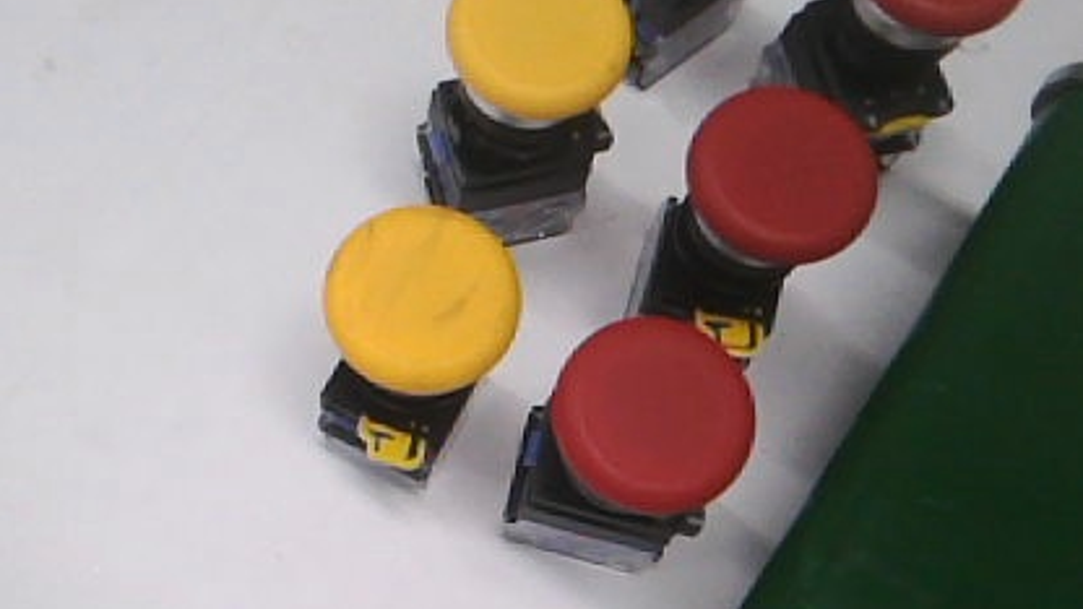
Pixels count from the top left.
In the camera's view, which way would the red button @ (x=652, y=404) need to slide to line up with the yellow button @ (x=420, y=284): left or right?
left

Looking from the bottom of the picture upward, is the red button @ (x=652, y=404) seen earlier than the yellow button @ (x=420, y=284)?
yes

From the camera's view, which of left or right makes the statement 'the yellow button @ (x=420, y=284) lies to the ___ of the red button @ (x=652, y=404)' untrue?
right

